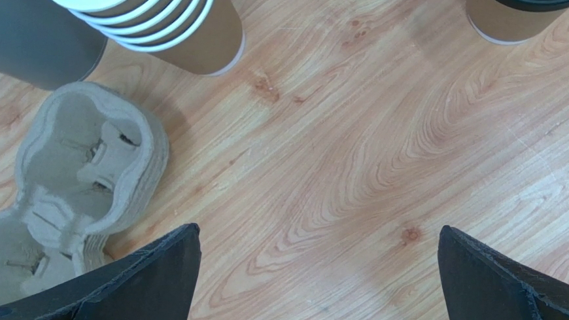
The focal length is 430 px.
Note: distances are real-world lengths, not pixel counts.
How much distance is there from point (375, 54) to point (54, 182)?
278 mm

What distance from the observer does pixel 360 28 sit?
35.1 cm

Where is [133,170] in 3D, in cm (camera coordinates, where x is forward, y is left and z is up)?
(31.7, 10.9, -0.8)

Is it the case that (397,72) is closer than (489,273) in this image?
No

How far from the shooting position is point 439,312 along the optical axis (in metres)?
0.304

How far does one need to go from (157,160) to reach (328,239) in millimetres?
143

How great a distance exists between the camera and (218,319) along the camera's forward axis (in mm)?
350

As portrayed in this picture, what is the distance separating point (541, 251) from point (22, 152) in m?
0.398

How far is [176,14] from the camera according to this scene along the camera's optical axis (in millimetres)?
261

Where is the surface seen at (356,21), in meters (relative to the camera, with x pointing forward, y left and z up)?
(0.353, -0.060, 0.114)

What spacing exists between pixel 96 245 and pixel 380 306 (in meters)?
0.222

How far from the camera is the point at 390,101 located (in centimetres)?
33.6

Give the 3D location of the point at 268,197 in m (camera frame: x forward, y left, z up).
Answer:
(0.353, 0.012, -0.032)

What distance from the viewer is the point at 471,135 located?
1.035 ft

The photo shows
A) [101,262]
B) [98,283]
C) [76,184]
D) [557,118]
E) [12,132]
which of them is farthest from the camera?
[12,132]

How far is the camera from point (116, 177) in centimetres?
36.7

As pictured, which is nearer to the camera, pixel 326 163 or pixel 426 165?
pixel 426 165

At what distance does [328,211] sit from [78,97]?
0.212m

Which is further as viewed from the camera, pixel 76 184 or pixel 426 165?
pixel 76 184

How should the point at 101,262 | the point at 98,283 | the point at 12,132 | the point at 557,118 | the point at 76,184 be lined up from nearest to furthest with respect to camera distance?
the point at 98,283
the point at 557,118
the point at 101,262
the point at 76,184
the point at 12,132

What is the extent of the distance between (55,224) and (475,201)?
31.4cm

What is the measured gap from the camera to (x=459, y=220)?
309mm

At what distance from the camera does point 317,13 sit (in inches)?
14.29
